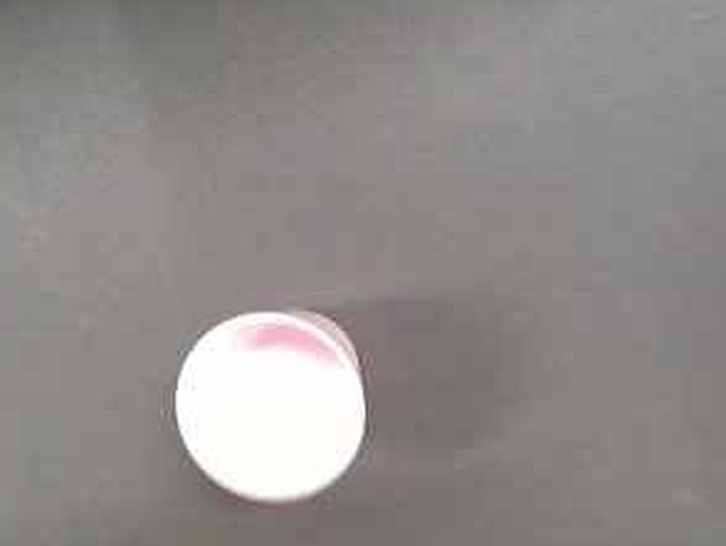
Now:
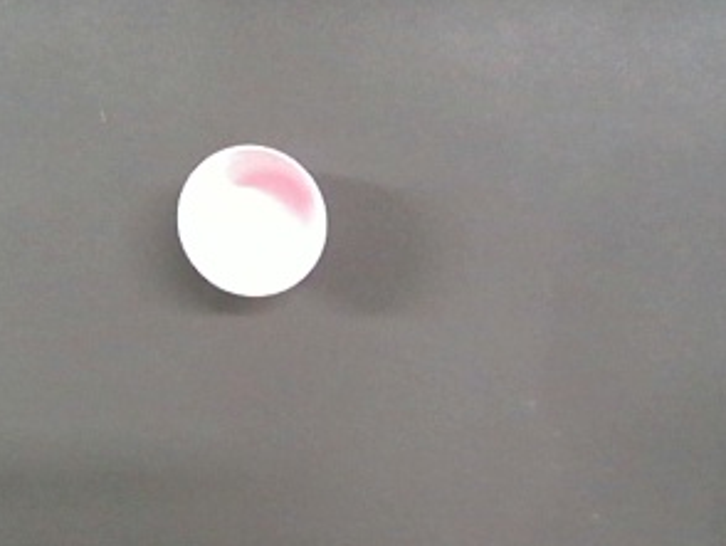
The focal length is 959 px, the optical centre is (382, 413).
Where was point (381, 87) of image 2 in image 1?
[384, 180]
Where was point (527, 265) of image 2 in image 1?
[628, 332]
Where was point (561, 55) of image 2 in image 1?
[592, 66]
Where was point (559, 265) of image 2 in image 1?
[669, 319]
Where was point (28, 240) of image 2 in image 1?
[46, 480]
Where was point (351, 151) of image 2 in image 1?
[373, 266]
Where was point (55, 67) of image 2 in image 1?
[14, 282]
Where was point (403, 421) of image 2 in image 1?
out of view
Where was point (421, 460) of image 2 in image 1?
out of view
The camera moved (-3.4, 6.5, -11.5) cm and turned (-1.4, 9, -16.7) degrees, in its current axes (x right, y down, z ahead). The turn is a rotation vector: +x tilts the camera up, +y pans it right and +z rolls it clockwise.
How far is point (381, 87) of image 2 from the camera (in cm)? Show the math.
Match in image 1: (384, 180)
Lens distortion: small
Corrected for the turn = (384, 180) rotated by (1.4, -9, 16.7) degrees = (306, 142)
Parallax in x = 306 - 381 = -75 px
Pixels from centre = 306 - 382 = -76 px
Depth = (focal length * move right - pixels from centre * move ahead) / parallax = (959 * (-3.4) - (-76) * (-11.5)) / (-75) = (-3260.6 - 874) / (-75) = -4134.6 / (-75) = 55.1 cm
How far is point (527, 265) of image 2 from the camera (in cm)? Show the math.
Match in image 1: (628, 332)
Lens distortion: small
Corrected for the turn = (628, 332) rotated by (1.4, -9, 16.7) degrees = (490, 362)
Parallax in y = 362 - 265 = 97 px
Pixels from centre = 362 - 413 = -51 px
Depth = (focal length * move down - pixels from centre * move ahead) / parallax = (959 * 6.5 - (-51) * (-11.5)) / 97 = (6233.5 - 586.5) / 97 = 5647 / 97 = 58.2 cm
